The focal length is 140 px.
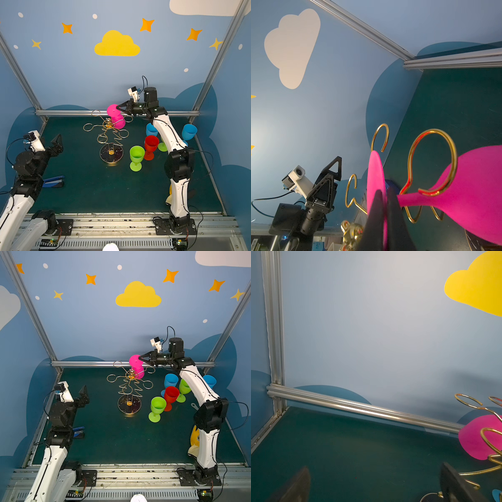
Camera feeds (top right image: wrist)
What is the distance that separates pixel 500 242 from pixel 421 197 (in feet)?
0.220

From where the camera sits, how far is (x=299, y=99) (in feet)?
2.092

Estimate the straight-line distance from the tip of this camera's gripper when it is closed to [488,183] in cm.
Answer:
8.2

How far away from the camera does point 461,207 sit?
11.0 cm

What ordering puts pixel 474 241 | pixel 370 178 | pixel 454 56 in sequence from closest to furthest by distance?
pixel 370 178 → pixel 474 241 → pixel 454 56

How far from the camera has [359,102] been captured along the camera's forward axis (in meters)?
0.716

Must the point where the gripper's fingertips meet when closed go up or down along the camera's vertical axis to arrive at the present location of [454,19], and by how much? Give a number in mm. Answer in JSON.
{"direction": "up", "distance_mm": 283}

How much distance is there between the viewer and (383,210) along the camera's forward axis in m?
0.077

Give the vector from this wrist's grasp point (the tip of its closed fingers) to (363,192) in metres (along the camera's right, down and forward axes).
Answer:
(-0.081, 0.336, 0.804)

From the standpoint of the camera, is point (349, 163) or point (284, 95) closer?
point (284, 95)

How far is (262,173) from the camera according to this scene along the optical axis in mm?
698

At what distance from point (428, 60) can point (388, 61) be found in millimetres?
224

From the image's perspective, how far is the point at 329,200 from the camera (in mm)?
397

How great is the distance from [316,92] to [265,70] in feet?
0.660

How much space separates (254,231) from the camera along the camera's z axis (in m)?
0.746

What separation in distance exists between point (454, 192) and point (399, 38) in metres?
0.587

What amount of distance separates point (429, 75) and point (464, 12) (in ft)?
1.161

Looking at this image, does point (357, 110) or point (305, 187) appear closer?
point (305, 187)

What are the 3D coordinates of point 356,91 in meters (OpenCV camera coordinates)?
(-0.098, -0.161, 0.693)

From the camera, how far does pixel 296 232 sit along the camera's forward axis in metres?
0.434

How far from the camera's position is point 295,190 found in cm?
43.1

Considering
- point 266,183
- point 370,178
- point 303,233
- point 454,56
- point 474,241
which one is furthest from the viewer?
point 266,183

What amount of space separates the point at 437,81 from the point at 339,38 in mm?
461

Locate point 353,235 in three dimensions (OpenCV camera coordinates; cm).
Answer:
(-2.2, 10.3, 15.1)

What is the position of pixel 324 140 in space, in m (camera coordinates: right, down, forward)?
(-0.260, 0.068, 0.729)

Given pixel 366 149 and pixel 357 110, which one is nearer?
pixel 357 110

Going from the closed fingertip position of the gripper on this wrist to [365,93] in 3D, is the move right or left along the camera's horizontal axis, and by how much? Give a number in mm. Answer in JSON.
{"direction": "left", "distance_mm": 55}
